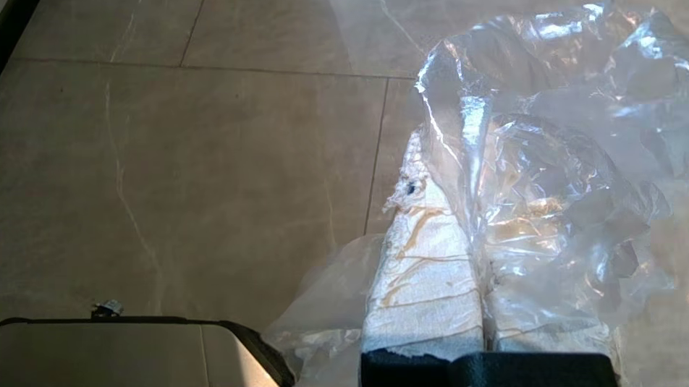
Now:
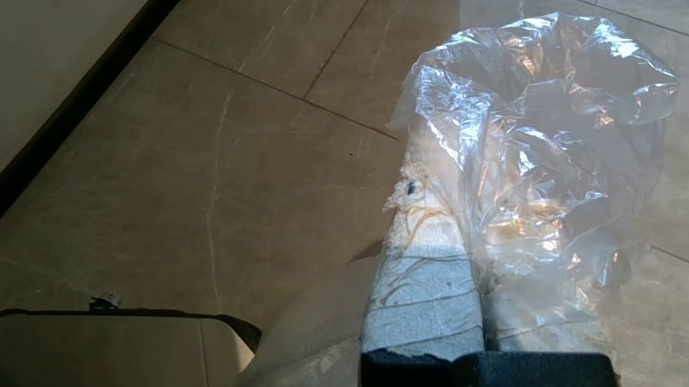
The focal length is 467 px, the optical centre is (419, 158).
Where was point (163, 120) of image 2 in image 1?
[48, 124]
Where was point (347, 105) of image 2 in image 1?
[222, 58]
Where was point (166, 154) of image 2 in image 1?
[60, 151]
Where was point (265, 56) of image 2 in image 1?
[132, 41]
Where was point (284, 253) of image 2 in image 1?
[201, 194]
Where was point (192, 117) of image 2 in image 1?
[77, 113]
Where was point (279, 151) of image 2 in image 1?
[170, 114]
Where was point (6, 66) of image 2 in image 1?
out of view
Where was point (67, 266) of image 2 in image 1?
out of view
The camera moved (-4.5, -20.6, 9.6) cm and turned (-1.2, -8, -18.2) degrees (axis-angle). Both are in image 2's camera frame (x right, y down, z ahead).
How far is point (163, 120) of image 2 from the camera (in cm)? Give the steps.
In image 1: (48, 124)
Lens distortion: small
Without the rotation = (48, 124) rotated by (1.2, 8, 18.2) degrees = (169, 23)
Disparity in y = 23 − 120 = -97 px
Pixels from centre = 23 − 158 = -135 px
Depth = (focal length × move down − pixels from centre × move ahead) ÷ disparity = (467 × (-20.6) − (-135) × 9.6) ÷ (-97) = (-9620.2 − (-1296)) ÷ (-97) = -8324.2 ÷ (-97) = 85.8 cm
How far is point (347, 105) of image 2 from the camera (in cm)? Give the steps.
In image 1: (222, 58)
Lens distortion: small
Without the rotation = (222, 58) rotated by (1.2, 8, 18.2) degrees = (333, 8)
Disparity in y = 8 − 105 = -97 px
Pixels from centre = 8 − 158 = -150 px
Depth = (focal length × move down − pixels from centre × move ahead) ÷ disparity = (467 × (-20.6) − (-150) × 9.6) ÷ (-97) = (-9620.2 − (-1440)) ÷ (-97) = -8180.2 ÷ (-97) = 84.3 cm
